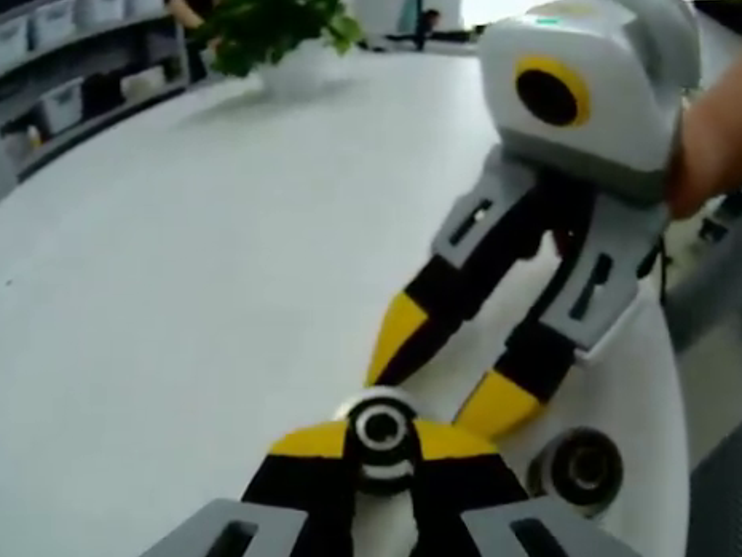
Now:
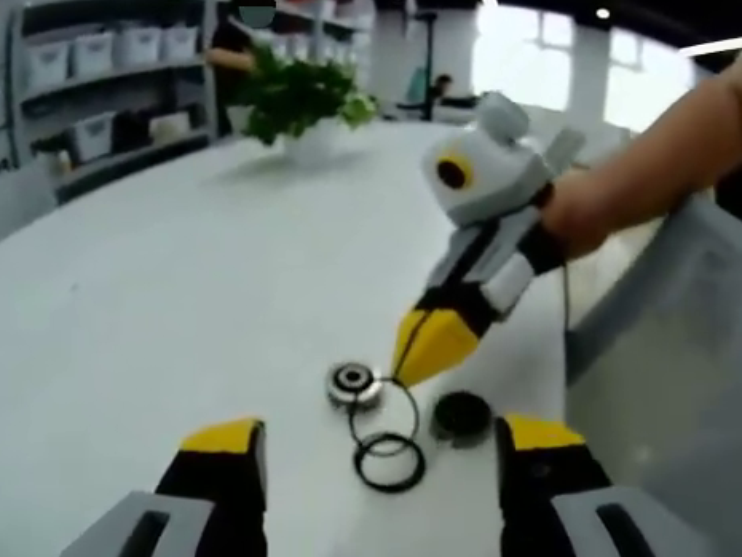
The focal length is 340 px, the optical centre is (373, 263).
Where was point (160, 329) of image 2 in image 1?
[91, 337]
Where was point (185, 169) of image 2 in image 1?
[151, 119]
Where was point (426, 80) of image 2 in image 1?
[417, 11]
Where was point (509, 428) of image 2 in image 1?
on the gripper
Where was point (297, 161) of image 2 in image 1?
[277, 93]
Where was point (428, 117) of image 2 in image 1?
[420, 48]
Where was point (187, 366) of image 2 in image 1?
[122, 400]
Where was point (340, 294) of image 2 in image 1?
[346, 258]
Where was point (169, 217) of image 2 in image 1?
[124, 174]
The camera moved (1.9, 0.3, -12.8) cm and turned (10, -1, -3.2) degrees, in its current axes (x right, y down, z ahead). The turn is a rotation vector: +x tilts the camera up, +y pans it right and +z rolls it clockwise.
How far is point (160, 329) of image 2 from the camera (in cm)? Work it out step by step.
In image 1: (91, 337)
Lens distortion: too large to triangulate
Estimated depth ≈ 29.5 cm
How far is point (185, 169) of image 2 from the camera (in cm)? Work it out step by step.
In image 1: (151, 119)
Lens distortion: too large to triangulate
Estimated depth ≈ 86.5 cm
